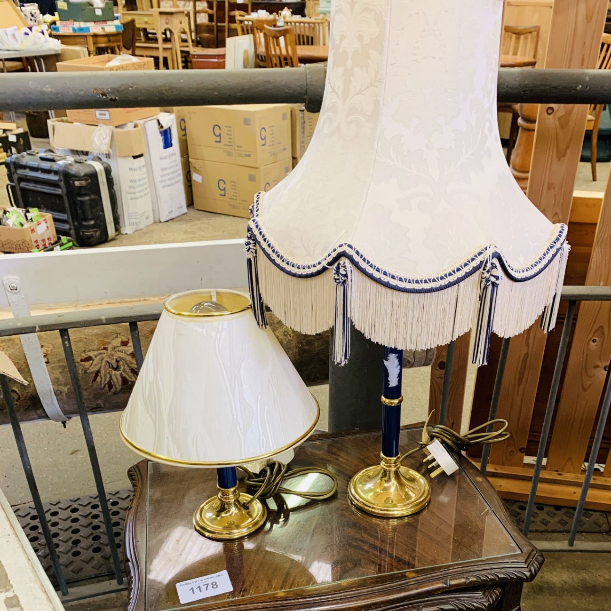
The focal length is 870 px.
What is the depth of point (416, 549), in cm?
122.6
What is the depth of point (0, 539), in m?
1.104
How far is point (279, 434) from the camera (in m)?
1.139
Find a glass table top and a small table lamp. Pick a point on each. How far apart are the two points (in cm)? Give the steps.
Glass table top: at (311, 532), depth ~ 125.7 cm
Small table lamp: at (218, 402), depth ~ 110.6 cm
Offset across the image ~ 21.5 cm
Depth offset = 125.7 - 110.6 = 15.1 cm
Distance = sqrt(offset across the image**2 + depth offset**2) = sqrt(21.5**2 + 15.1**2) = 26.3 cm
